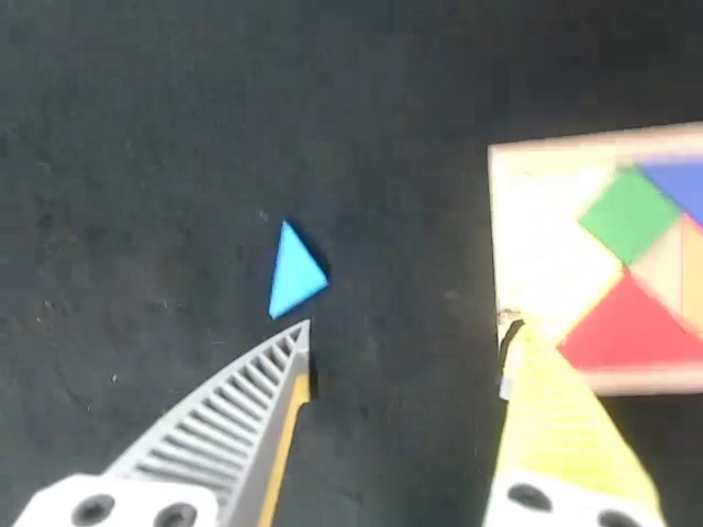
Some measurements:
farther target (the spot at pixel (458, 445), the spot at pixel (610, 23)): spot at pixel (458, 445)
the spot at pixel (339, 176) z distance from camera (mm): 248
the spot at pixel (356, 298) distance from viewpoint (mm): 258
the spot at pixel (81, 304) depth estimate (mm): 266
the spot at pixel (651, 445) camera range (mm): 264
